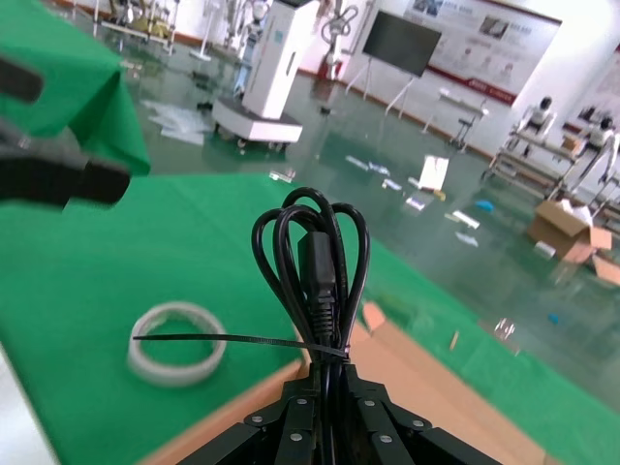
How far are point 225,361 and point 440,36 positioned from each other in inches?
287.01

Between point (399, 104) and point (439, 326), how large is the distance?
24.155 ft

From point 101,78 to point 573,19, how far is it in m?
7.079

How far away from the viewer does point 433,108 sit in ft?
22.786

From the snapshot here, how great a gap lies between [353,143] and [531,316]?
2.830 metres

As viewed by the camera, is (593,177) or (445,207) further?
(593,177)

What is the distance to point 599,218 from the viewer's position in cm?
543.9

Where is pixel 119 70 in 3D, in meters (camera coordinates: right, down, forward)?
(-0.599, -0.513, 1.170)

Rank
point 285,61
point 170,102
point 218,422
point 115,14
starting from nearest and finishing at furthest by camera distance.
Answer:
1. point 218,422
2. point 285,61
3. point 170,102
4. point 115,14

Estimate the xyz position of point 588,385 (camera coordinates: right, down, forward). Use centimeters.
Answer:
(159.2, 86.5, 216.0)

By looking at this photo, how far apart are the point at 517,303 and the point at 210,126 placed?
2815 mm

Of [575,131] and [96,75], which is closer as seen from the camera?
[96,75]

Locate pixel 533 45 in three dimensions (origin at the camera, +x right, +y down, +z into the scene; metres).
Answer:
(3.545, -3.046, 6.014)

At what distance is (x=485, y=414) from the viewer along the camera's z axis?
0.457 meters

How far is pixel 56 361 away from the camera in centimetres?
31.8

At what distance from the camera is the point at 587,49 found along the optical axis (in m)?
5.712

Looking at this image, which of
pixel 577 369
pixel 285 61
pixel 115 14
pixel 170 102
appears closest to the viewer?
pixel 577 369

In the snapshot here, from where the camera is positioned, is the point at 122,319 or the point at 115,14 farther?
the point at 115,14

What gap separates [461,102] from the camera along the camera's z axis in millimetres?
6583

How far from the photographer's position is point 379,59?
6.756 m

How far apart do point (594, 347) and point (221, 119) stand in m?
3.204

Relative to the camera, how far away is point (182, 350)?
14.77 inches

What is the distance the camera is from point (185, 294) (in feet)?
1.445
